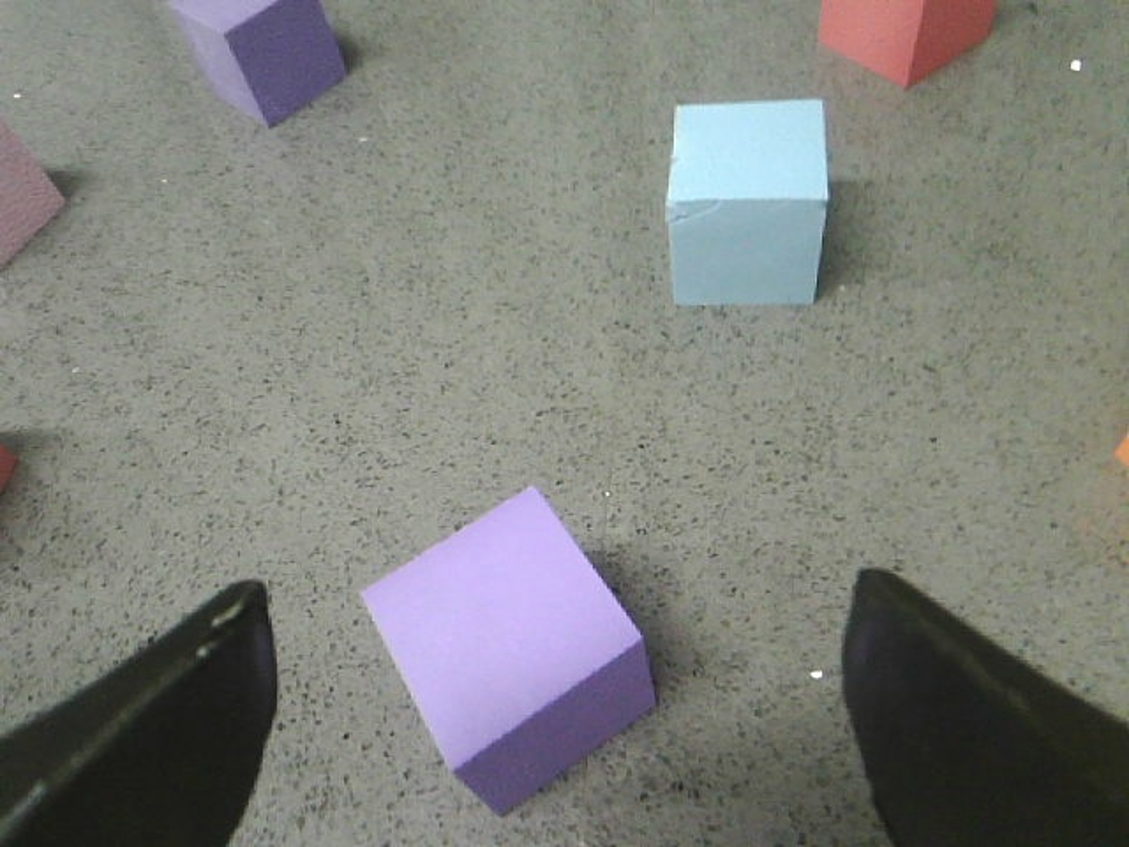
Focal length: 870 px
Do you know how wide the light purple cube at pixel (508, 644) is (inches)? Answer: My estimate is 2.4 in.
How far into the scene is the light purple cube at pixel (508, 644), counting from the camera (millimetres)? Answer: About 242 mm from the camera.
